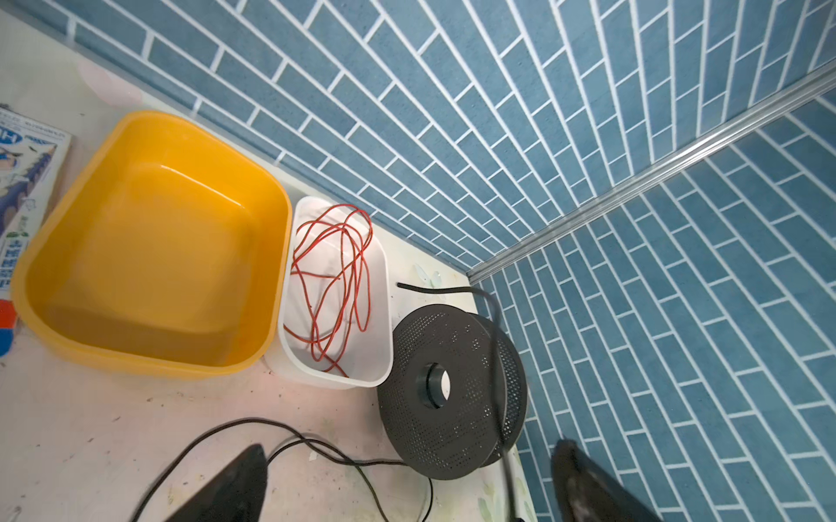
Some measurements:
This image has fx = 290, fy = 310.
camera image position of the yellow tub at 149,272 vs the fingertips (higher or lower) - higher
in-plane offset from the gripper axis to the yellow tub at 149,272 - left: 24.9 centimetres and down: 3.0 centimetres
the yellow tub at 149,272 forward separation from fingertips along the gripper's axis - 20.4 centimetres
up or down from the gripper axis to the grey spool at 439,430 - down
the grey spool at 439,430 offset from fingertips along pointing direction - 18.6 centimetres
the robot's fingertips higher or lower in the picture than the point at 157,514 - higher
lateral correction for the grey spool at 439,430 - right
